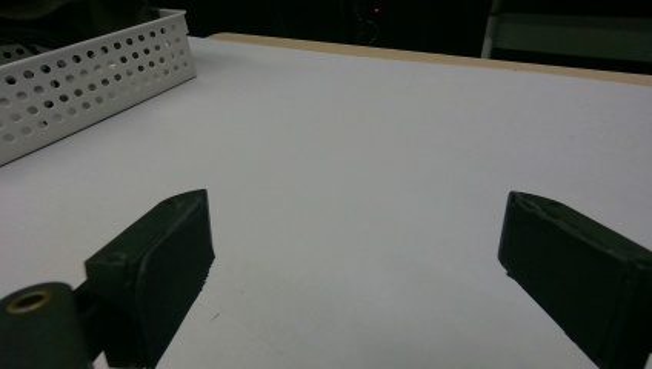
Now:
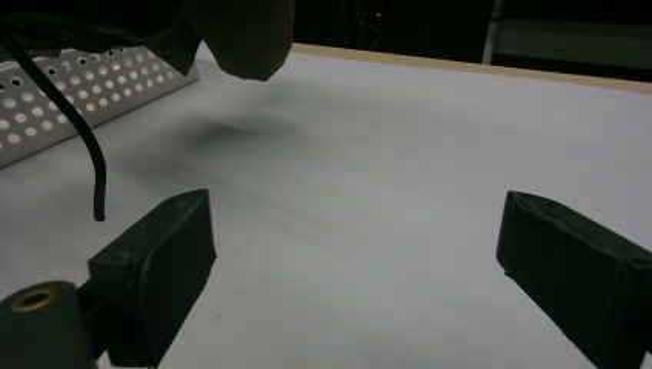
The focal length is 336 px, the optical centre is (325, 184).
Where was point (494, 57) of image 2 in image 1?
[493, 51]
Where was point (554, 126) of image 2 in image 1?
[555, 121]
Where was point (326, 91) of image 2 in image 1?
[325, 87]
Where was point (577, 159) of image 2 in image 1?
[578, 153]
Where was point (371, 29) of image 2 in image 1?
[369, 25]
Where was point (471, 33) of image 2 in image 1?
[470, 27]
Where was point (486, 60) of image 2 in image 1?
[486, 54]
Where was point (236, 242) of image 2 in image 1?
[234, 240]
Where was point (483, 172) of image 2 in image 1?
[484, 168]
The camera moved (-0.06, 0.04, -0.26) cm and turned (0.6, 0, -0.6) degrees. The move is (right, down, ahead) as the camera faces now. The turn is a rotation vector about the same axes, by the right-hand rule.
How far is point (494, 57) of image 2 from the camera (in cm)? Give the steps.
Match in image 1: (493, 51)
Lens distortion: small
Without the rotation = (493, 51) rotated by (-0.6, 0, 0.6) degrees = (494, 57)
Shift in x = 494 - 494 = 0 px, too small to triangulate
Depth: about 149.9 cm
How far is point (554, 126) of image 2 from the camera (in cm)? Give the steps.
Match in image 1: (555, 121)
Lens distortion: small
Without the rotation = (555, 121) rotated by (-0.6, 0, 0.6) degrees = (555, 127)
Shift in x = 555 - 554 = 1 px, too small to triangulate
Depth: about 29.6 cm
